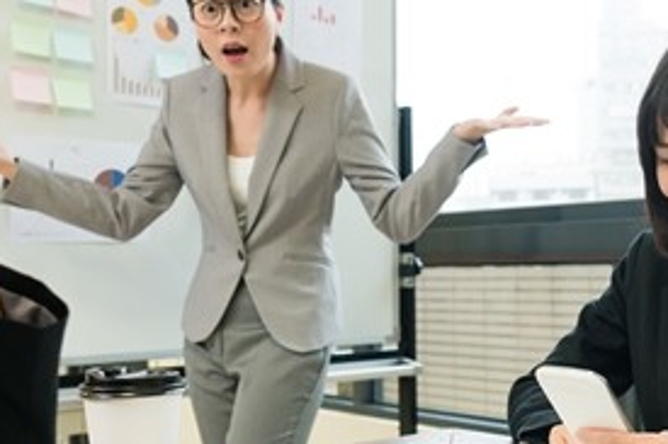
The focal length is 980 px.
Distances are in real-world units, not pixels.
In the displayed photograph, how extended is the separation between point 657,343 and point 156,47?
4.93 feet

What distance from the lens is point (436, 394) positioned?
11.2ft

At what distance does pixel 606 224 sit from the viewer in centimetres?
259

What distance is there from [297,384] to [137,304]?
1.61ft

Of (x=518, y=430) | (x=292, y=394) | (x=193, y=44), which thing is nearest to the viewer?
(x=518, y=430)

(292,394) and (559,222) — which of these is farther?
(559,222)

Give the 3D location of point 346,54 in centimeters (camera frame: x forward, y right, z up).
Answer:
(280, 4, 47)

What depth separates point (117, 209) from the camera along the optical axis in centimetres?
221

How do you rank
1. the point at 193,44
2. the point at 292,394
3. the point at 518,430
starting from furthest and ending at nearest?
the point at 193,44 > the point at 292,394 > the point at 518,430

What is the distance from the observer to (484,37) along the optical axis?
320 centimetres

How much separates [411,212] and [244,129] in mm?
420

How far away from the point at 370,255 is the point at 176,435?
179cm

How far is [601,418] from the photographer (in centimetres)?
108

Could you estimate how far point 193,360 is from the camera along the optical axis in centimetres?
222

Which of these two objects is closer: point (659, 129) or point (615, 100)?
point (659, 129)

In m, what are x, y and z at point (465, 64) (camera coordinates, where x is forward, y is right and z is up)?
(3.29, 0.44, 0.53)

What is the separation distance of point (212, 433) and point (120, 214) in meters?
0.52

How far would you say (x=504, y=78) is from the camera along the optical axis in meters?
3.10

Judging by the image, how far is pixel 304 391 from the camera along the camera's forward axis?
211 centimetres

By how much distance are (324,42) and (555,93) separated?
70 centimetres

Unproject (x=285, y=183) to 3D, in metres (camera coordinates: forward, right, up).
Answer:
(2.13, -0.10, 0.08)

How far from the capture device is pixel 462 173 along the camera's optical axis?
2.06 metres
